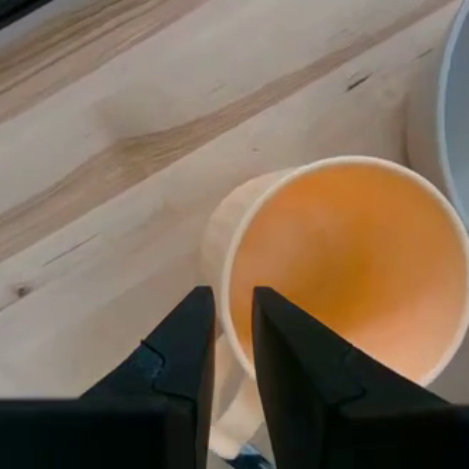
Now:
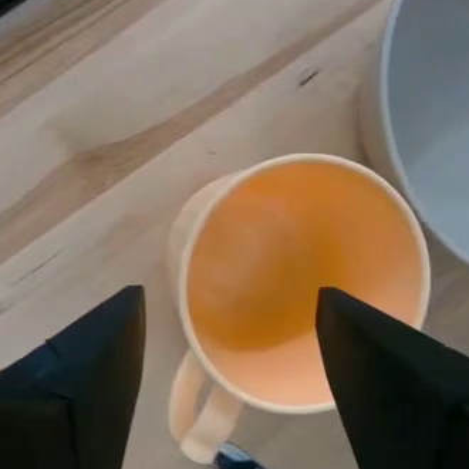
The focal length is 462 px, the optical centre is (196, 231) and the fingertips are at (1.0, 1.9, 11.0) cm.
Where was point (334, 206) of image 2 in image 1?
[379, 212]
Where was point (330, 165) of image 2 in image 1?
[383, 169]
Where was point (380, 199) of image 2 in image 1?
[430, 207]
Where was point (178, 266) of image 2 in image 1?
[222, 260]
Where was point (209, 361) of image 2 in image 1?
[245, 357]
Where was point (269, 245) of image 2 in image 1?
[305, 245]
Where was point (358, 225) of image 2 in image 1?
[403, 231]
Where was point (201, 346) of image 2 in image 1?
[238, 341]
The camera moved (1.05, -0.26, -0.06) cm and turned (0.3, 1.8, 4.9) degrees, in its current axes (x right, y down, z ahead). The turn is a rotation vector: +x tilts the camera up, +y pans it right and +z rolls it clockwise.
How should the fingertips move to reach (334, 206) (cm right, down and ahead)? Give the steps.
In image 1: (379, 212)
Lens distortion: small
Without the rotation = (379, 212) rotated by (-0.3, -1.8, -4.9) degrees = (360, 200)
Disparity in x = 360 - 334 = 26 px
Pixels from centre = 360 - 196 = 164 px
Depth = (focal length × move right - pixels from centre × move ahead) / disparity = (462 × 1.05 - 164 × (-0.06)) / 26 = (485.1 - (-9.84)) / 26 = 494.94 / 26 = 19.0 cm
Right of the camera = (x - centre x) × depth / focal length = (334 - 196) × 19.0 / 462 = 5.7 cm
Down from the camera = (y - centre y) × depth / focal length = (206 - 231) × 19.0 / 462 = -1.0 cm
From the fingertips = (right, down, depth) - fingertips = (5.7, -1.0, 19.0) - (1.0, 1.9, 11.0) = (4.7, -2.9, 8.0) cm
If I closed now, would that point be between the fingertips? no
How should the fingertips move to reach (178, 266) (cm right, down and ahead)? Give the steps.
In image 1: (222, 260)
Lens distortion: small
Without the rotation = (222, 260) rotated by (-0.3, -1.8, -4.9) degrees = (210, 261)
Disparity in x = 210 - 178 = 32 px
Pixels from centre = 210 - 196 = 14 px
Depth = (focal length × move right - pixels from centre × move ahead) / disparity = (462 × 1.05 - 14 × (-0.06)) / 32 = (485.1 - (-0.84)) / 32 = 485.94 / 32 = 15.2 cm
Right of the camera = (x - centre x) × depth / focal length = (178 - 196) × 15.2 / 462 = -0.6 cm
Down from the camera = (y - centre y) × depth / focal length = (266 - 231) × 15.2 / 462 = 1.2 cm
From the fingertips = (right, down, depth) - fingertips = (-0.6, 1.2, 15.2) - (1.0, 1.9, 11.0) = (-1.6, -0.7, 4.2) cm
If I closed now, would that point be between the fingertips? no
